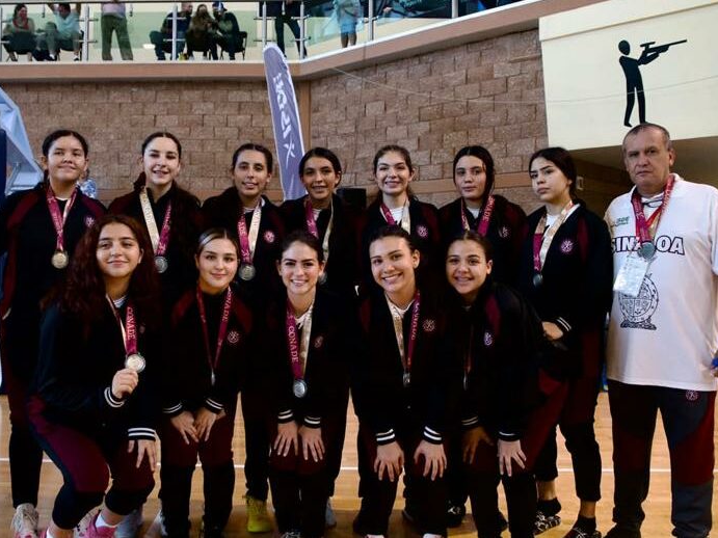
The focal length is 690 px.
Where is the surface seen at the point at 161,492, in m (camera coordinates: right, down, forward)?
(-0.89, 1.01, 3.03)

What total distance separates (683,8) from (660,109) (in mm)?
1087

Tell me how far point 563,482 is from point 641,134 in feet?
7.12

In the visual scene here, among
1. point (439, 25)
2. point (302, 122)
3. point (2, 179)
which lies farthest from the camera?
point (302, 122)

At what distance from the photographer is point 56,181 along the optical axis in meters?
3.02

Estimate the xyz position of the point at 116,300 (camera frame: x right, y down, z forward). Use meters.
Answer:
(-0.99, 0.13, 2.74)

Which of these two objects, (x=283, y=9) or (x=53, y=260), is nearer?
(x=53, y=260)

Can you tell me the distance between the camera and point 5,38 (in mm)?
11508

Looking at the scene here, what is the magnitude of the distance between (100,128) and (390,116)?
5172 millimetres

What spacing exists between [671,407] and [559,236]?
83 cm

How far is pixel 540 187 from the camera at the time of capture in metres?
3.19

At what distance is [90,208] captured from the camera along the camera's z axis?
3.09 meters

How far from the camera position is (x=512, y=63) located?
31.1 ft

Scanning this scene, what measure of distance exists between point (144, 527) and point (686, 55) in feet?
24.9

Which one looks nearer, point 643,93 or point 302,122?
point 643,93

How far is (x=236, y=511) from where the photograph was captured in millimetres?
3544

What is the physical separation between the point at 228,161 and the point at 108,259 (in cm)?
957

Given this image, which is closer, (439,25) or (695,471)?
(695,471)

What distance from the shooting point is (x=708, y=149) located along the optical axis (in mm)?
8864

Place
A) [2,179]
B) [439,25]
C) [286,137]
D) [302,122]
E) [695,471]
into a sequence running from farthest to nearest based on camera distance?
1. [302,122]
2. [439,25]
3. [286,137]
4. [2,179]
5. [695,471]

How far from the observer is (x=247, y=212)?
3.50 metres

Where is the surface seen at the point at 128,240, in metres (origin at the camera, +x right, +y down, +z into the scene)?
(-0.92, -0.11, 2.67)

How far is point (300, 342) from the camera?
301cm
